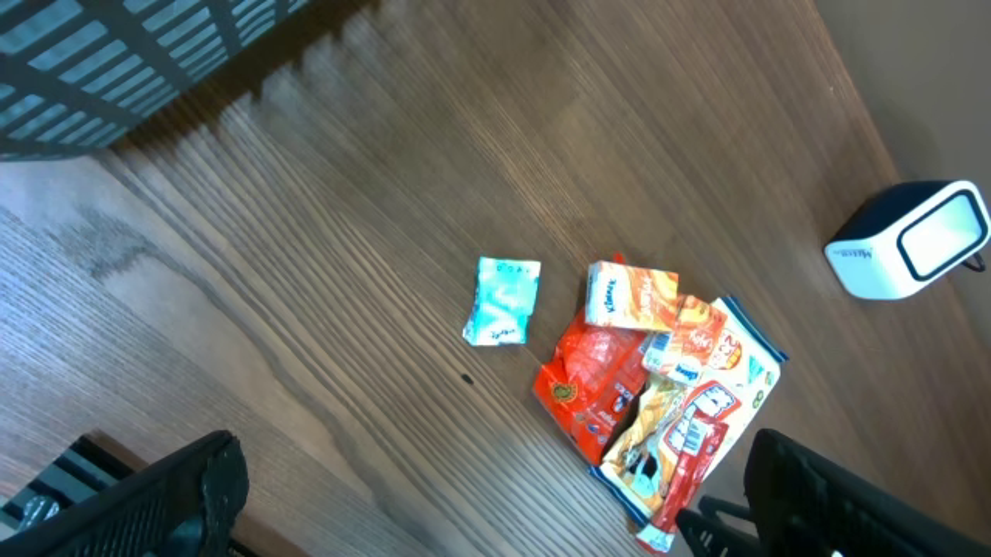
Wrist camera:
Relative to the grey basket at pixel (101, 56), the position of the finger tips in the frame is lower.
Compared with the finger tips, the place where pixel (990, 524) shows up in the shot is lower.
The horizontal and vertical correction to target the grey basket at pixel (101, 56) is 6 inches to the left and 3 inches up.
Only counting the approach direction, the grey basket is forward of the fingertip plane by 6 inches.
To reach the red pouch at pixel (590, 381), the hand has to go right.
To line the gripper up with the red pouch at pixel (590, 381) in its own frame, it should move 3 inches to the right and 8 inches down.
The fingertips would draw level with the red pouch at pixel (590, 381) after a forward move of 11 inches.
